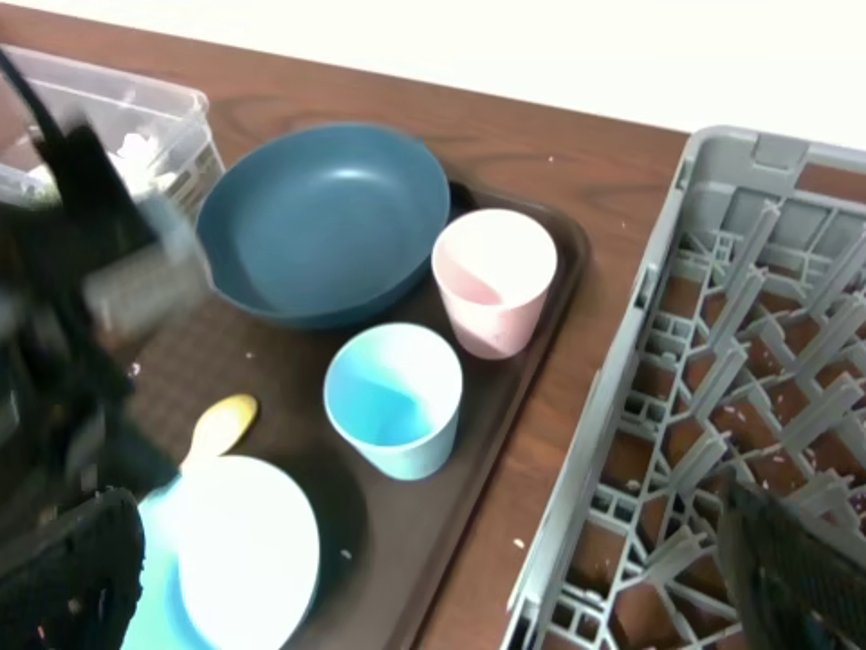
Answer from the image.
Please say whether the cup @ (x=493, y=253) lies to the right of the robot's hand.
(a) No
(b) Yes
b
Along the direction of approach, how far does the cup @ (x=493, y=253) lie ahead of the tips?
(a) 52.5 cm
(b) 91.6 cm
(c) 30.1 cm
c
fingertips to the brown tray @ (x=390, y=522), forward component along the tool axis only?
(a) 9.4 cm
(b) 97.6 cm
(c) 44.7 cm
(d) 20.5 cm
d
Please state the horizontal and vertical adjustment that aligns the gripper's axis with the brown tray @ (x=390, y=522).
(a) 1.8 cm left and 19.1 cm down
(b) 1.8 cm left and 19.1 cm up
a
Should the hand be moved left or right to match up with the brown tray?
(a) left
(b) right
a
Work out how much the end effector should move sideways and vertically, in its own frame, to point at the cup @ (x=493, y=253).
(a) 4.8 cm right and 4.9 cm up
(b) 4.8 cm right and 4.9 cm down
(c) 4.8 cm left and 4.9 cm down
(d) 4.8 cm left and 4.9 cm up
b
